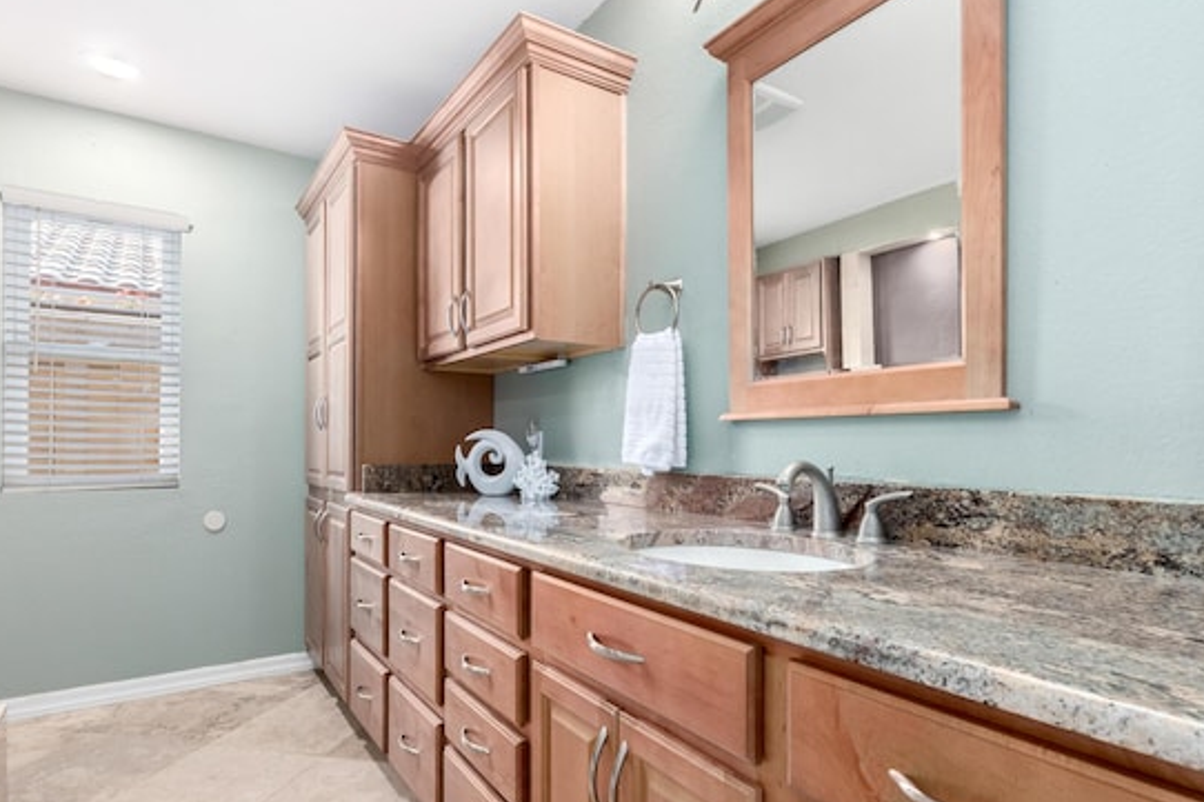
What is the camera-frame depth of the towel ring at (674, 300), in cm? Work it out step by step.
Edge pixels: (673, 279), (673, 330)
True size across the view ≈ 14.2 cm
Apparent size = 330 - 279 = 51 px
Focal length ≈ 660 px
Distance = focal length · true size / apparent size = 660 · 14.2 / 51 = 183.8 cm
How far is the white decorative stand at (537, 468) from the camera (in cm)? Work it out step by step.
Edge pixels: (529, 424), (556, 495)
True size across the view ≈ 25.8 cm
Apparent size = √((556 - 529)² + (495 - 424)²) = 76 px
Distance = focal length · true size / apparent size = 660 · 25.8 / 76 = 224.1 cm
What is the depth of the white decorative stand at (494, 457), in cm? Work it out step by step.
Edge pixels: (453, 458), (525, 458)
True size across the view ≈ 26.2 cm
Apparent size = 525 - 453 = 72 px
Distance = focal length · true size / apparent size = 660 · 26.2 / 72 = 240.2 cm
